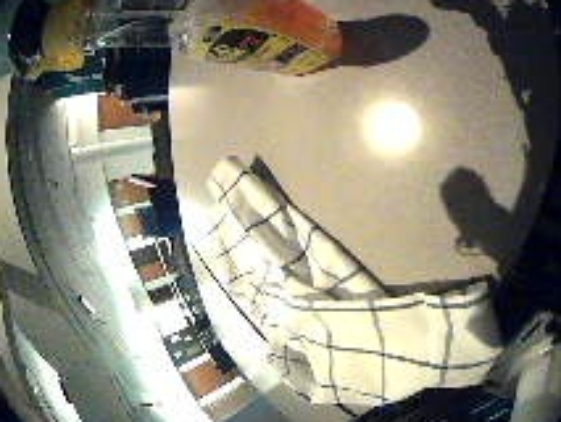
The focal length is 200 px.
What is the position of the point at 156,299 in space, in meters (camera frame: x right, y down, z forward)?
(-3.320, 2.360, 4.632)

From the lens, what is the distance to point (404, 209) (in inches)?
4.80

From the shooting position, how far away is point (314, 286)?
0.631 feet

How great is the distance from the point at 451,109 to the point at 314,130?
109mm

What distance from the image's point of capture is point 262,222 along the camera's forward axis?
21.8 centimetres

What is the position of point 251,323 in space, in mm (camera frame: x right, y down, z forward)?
(-77, 279, 462)

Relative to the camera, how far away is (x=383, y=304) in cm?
12.3

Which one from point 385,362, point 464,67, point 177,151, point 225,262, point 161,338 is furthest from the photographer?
point 161,338

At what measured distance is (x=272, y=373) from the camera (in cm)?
48.3

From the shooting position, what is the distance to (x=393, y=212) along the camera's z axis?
0.423 feet

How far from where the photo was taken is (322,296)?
19.0 centimetres

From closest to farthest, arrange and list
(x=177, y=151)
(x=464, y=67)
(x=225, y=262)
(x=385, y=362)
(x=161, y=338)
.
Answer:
(x=464, y=67) < (x=385, y=362) < (x=225, y=262) < (x=177, y=151) < (x=161, y=338)

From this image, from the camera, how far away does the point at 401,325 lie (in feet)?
0.39

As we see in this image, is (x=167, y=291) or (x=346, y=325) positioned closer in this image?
(x=346, y=325)

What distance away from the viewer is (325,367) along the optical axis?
184 mm

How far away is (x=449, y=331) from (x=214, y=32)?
227 mm

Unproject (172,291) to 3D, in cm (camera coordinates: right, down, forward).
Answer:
(-293.7, 217.6, 487.9)

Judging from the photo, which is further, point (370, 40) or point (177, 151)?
point (177, 151)

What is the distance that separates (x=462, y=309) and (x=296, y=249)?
0.16m

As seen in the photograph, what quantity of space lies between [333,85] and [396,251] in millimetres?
140

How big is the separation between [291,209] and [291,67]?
5.24 inches

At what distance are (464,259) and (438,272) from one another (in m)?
0.02

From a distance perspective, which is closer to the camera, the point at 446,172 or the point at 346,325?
the point at 446,172
